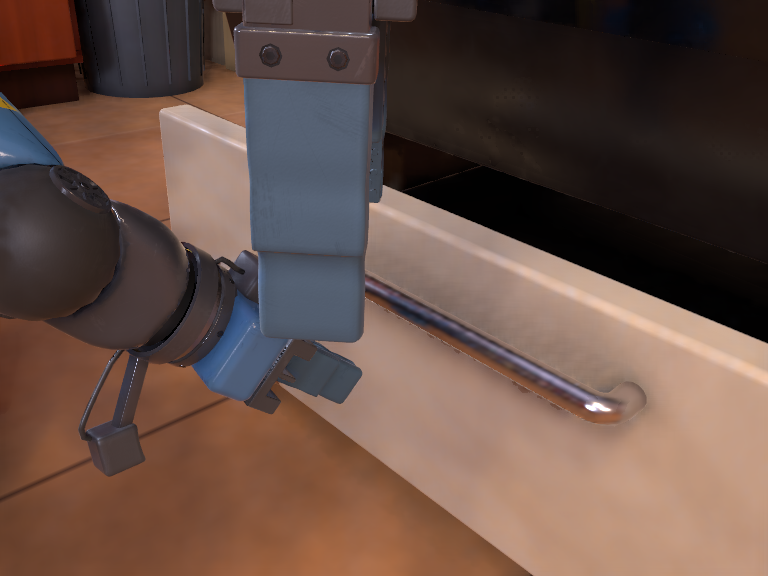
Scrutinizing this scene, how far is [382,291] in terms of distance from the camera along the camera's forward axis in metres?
0.496

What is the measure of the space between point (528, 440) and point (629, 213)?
0.546 feet

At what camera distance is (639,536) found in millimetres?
441

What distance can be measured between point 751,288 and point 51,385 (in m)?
0.800

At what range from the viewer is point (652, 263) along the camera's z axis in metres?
0.948

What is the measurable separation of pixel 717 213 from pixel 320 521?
1.318 ft

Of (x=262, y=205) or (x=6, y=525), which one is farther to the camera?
(x=6, y=525)

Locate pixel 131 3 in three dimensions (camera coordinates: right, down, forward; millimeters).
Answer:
(-580, -653, 1681)

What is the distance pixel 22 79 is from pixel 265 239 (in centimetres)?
172.2

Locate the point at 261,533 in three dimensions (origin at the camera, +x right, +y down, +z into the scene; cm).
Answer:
(-10.3, 20.7, 61.6)

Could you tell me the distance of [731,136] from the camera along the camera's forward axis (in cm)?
41.0

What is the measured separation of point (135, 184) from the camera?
1.296 metres

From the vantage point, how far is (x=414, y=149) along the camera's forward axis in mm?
904

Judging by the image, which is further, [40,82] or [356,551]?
[40,82]

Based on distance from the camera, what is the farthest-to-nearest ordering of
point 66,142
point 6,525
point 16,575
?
point 66,142, point 6,525, point 16,575

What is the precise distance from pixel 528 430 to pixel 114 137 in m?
1.293

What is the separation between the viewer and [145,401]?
0.764 m

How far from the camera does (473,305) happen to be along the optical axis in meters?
0.483

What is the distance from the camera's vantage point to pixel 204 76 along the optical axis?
2019mm

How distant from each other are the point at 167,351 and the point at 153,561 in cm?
27.8

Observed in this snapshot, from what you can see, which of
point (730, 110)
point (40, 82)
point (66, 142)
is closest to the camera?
point (730, 110)

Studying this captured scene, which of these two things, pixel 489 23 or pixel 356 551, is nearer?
pixel 489 23

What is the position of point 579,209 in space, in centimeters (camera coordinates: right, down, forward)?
(26.8, -10.8, 100.4)
